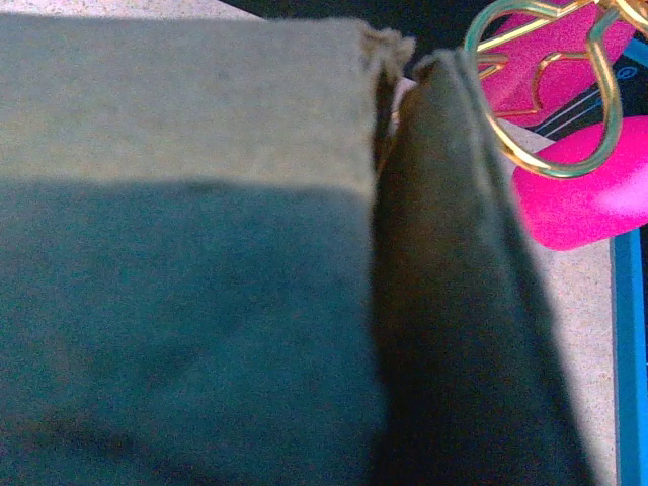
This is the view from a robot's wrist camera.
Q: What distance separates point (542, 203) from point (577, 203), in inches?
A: 1.0 inches
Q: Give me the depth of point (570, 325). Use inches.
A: 18.8 inches
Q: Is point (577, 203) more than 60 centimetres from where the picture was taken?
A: no
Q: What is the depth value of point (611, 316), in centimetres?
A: 50.3 centimetres
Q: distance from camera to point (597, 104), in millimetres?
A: 467 millimetres
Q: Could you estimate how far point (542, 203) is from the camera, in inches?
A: 11.3 inches
